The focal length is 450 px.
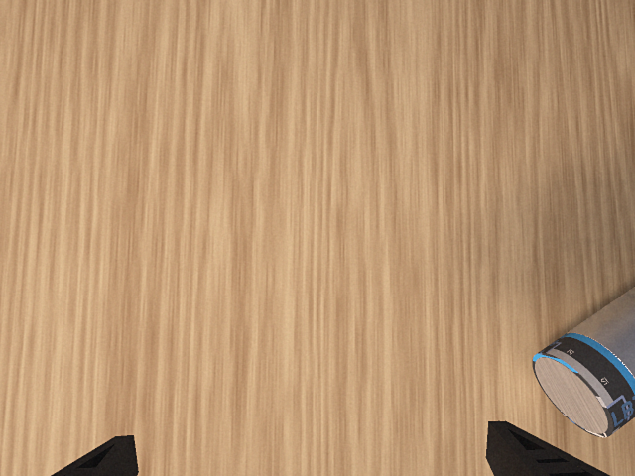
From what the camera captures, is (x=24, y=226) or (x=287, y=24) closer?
(x=24, y=226)

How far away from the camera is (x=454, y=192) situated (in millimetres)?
177

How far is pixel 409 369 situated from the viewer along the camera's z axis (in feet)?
0.546

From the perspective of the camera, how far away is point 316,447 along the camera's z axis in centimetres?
15.8

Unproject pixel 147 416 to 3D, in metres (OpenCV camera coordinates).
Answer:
(-0.057, 0.060, 0.150)

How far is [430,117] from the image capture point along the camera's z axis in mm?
178

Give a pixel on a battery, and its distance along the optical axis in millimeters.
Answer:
(593, 369), 146 millimeters

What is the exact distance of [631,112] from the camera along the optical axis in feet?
0.635

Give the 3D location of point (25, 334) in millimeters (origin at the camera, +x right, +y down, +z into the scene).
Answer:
(-96, 32, 147)

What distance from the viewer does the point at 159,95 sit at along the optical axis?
162 mm

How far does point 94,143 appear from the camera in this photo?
0.156 metres

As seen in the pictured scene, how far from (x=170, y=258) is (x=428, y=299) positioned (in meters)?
0.096

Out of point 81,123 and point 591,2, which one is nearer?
point 81,123

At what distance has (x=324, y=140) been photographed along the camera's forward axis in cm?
17.0

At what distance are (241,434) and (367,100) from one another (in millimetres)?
132

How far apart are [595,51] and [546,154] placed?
54 mm

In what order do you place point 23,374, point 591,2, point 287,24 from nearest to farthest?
point 23,374 → point 287,24 → point 591,2

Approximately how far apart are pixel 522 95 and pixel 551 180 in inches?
1.47
